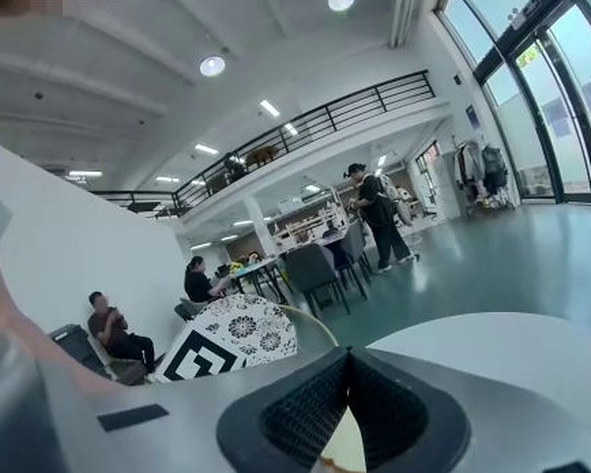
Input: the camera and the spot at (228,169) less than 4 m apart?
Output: No
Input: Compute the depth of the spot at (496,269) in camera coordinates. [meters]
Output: 1.35 m
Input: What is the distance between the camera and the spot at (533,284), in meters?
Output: 0.89 m
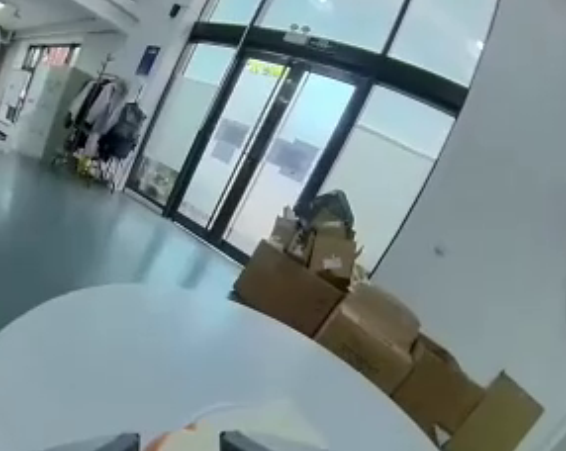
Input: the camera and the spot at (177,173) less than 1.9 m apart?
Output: No
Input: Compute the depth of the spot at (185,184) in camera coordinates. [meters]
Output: 3.82 m
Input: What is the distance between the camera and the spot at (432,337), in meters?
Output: 2.60 m
